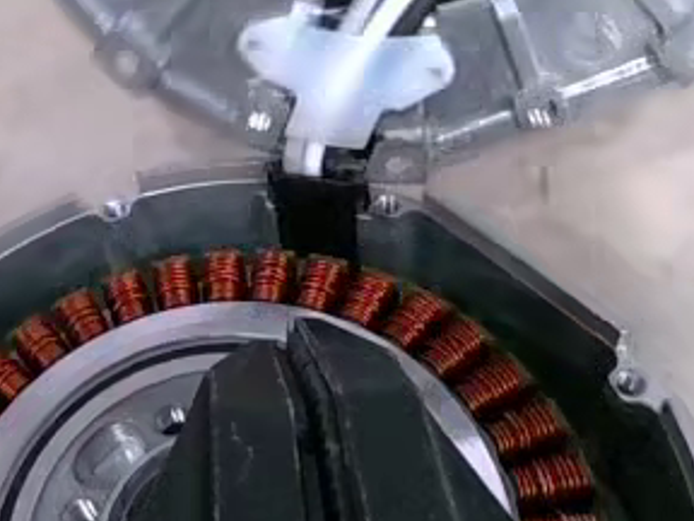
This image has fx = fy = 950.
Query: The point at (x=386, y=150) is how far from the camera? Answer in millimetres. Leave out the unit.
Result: 111
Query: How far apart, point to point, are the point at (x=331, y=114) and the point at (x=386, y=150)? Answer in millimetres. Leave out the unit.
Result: 8
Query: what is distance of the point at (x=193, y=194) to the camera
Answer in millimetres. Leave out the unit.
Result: 117
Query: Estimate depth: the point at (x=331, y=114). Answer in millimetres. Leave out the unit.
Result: 109
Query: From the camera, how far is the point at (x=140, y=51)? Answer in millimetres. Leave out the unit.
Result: 107
